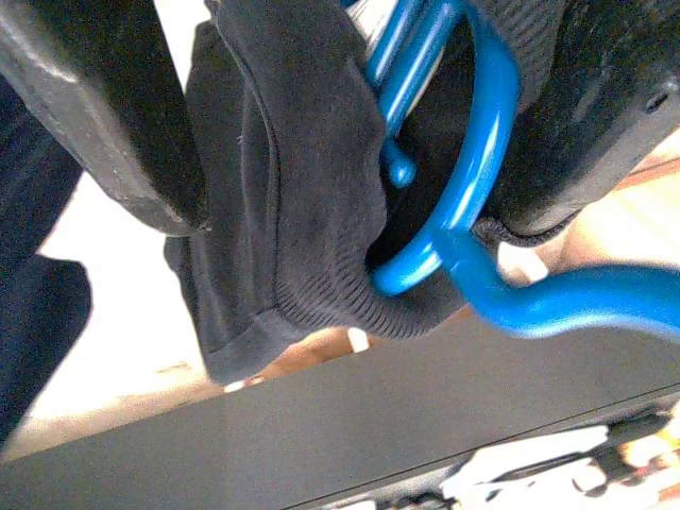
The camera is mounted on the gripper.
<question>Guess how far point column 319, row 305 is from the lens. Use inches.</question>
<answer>3.7</answer>
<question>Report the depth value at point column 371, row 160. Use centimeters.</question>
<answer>8.7</answer>
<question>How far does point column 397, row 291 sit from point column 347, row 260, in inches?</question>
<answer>0.5</answer>
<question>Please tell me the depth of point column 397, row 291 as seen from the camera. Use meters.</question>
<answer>0.088</answer>
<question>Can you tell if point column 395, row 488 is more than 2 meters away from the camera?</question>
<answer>No</answer>
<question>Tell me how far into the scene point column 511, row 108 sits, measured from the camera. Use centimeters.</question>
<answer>7.0</answer>
